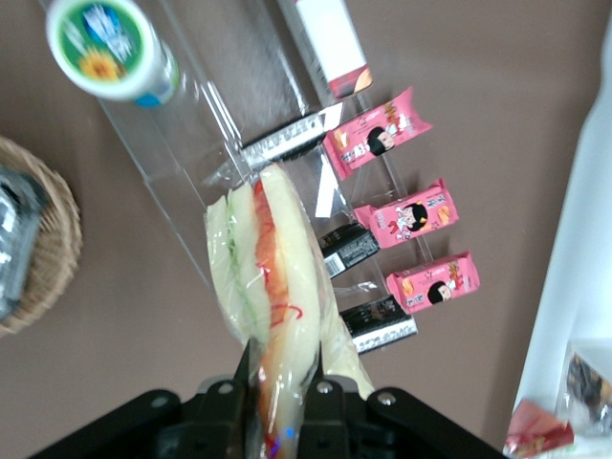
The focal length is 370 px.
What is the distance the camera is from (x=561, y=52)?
1.616 feet

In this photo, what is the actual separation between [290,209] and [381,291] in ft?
1.306

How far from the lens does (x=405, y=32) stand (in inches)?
17.84

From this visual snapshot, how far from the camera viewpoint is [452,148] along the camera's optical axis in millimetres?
496

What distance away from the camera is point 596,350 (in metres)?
0.611

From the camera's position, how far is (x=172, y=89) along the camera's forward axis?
0.281 metres

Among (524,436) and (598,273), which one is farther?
(524,436)

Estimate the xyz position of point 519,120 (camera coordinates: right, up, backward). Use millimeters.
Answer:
(289, 152, -503)

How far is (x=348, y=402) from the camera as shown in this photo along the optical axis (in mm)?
103

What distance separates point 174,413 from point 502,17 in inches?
22.34

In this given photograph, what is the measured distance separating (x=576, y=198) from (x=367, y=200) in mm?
327

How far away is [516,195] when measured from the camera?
1.730 feet

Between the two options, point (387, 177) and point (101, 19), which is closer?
point (101, 19)

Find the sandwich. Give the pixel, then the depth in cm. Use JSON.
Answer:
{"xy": [277, 296], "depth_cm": 13.2}

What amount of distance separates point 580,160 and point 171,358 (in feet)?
2.114

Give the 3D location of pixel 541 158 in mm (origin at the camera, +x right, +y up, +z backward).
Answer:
(331, 103, -522)

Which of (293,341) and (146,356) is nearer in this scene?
(293,341)

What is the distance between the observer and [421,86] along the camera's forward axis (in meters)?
0.471
